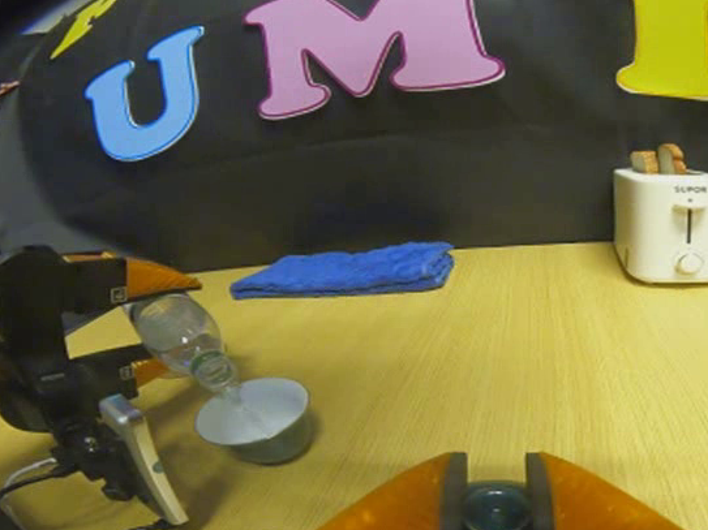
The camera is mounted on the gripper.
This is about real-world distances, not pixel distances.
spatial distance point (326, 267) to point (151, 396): 354 millimeters
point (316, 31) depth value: 561 millimeters
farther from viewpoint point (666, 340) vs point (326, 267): point (326, 267)
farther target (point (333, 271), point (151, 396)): point (333, 271)
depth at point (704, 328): 280 millimeters
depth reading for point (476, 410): 269 millimeters
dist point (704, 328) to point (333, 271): 500 millimeters
